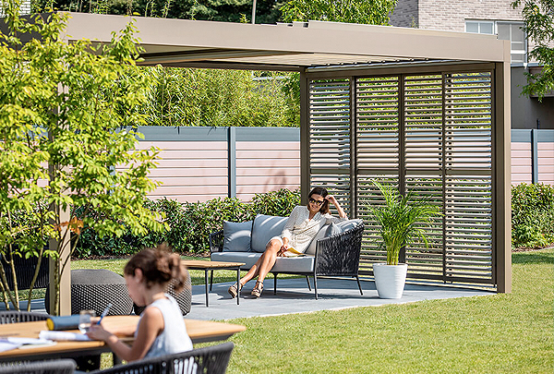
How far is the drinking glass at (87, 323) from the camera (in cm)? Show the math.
Endpoints: (85, 309), (85, 333)
Physical size ≈ 11.0 cm
Apparent size = 333 - 309 = 24 px
Focal length ≈ 1560 px
Depth = focal length * physical size / apparent size = 1560 * 11.0 / 24 = 715.0 cm
